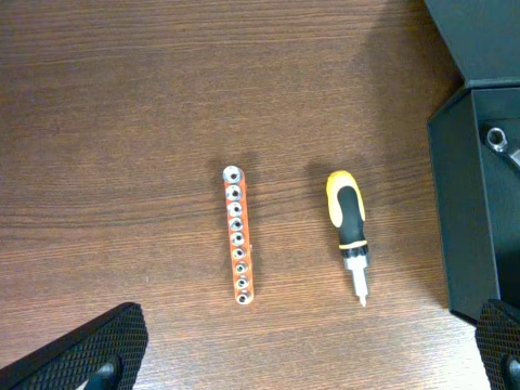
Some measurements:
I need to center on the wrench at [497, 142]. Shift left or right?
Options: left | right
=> right
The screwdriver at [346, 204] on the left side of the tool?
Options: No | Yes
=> No
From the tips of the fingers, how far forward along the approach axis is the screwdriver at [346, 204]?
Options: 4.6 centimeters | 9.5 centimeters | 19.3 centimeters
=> 19.3 centimeters
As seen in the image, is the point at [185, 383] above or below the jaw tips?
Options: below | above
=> below
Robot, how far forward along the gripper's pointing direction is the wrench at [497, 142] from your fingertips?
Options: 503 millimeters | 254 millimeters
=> 254 millimeters
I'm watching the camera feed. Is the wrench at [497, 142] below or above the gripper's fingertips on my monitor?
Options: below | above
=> above
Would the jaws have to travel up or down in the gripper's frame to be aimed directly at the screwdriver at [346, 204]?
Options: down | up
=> down
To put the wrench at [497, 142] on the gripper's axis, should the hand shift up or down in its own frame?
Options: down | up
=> down
